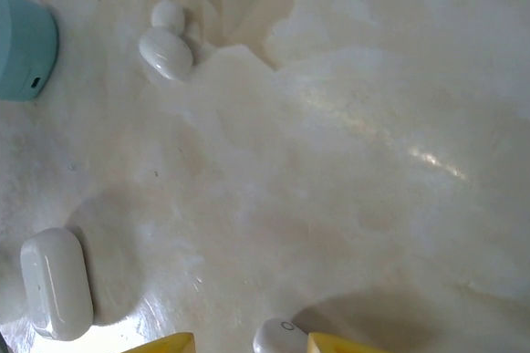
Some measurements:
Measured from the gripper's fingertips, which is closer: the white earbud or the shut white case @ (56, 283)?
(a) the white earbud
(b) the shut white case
a
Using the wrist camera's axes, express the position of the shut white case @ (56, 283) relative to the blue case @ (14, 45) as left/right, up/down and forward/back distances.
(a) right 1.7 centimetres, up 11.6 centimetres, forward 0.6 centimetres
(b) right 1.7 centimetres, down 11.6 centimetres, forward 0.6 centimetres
b
